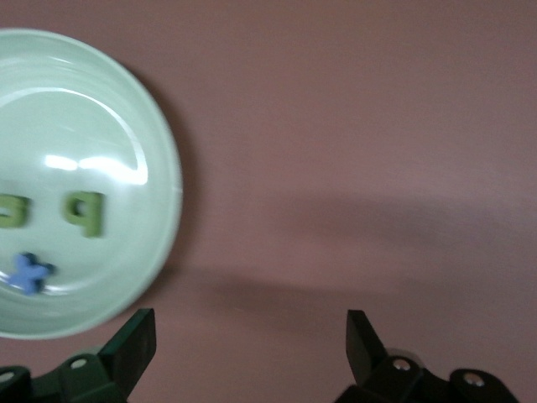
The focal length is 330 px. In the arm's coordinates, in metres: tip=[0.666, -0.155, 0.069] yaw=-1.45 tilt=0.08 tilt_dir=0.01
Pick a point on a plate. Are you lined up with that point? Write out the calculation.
Plate: pixel (92, 185)
Going straight down, the gripper lands at: (256, 289)
Error right in the picture ≈ -0.114 m
Error up in the picture ≈ 0.078 m
Picture right, in the arm's axes = (cos(yaw), sin(yaw)) = (cos(-1.45), sin(-1.45)) = (0.121, -0.993)
Picture up, in the arm's axes = (-sin(yaw), cos(yaw)) = (0.993, 0.121)
Move = error right × picture right + error up × picture up = -0.114 × (0.121, -0.993) + 0.078 × (0.993, 0.121) = (0.064, 0.123) m
Goal = tip + move = (0.666, -0.155) + (0.064, 0.123) = (0.730, -0.032) m
Length of the move = √(0.064² + 0.123²) = 0.139 m
Lined up (within 0.02 m)? 0.139 ≥ 0.02, so no
